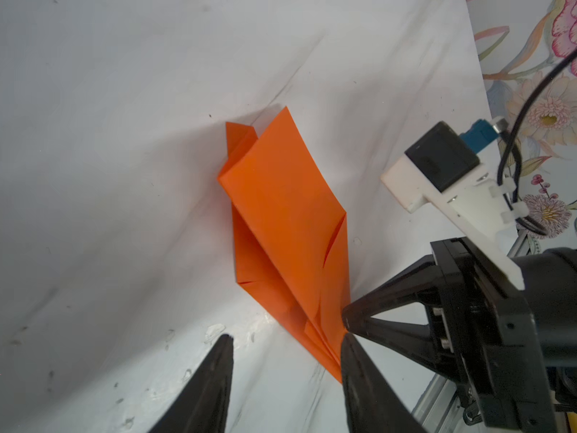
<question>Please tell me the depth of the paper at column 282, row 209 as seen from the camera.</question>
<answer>6.5 in</answer>
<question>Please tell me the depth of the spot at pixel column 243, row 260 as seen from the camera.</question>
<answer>6.2 in</answer>
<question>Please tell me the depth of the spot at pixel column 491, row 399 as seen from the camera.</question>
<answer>4.9 in</answer>
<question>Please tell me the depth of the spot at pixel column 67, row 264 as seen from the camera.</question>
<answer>4.3 in</answer>
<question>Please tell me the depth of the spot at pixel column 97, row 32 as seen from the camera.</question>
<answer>4.8 in</answer>
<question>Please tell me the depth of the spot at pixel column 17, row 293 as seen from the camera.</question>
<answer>4.0 in</answer>
